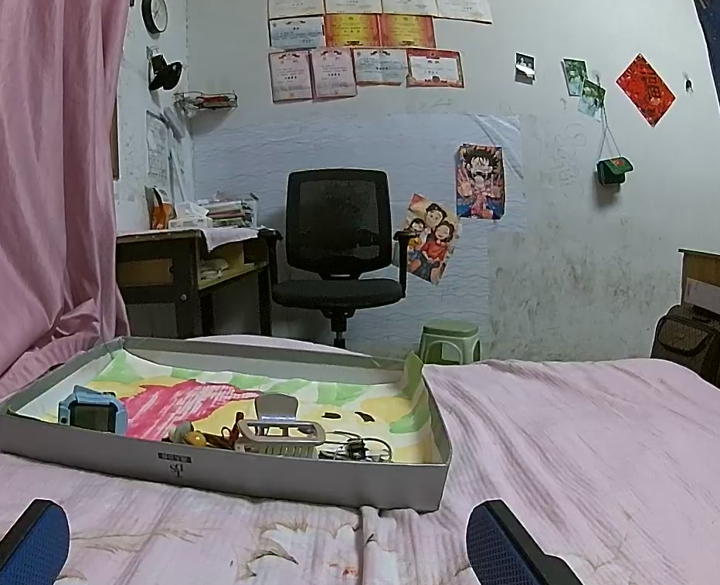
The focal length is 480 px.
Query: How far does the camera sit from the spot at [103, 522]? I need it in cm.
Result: It's roughly 21cm from the lens.
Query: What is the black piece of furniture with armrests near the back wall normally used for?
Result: Sitting on
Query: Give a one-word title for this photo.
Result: Bedroom
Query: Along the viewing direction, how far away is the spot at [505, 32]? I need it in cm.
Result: Close to 217cm.
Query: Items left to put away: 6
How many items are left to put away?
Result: There are 6 items left to put away.
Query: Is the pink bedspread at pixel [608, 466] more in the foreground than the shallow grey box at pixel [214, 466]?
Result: no
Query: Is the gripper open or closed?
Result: It is open
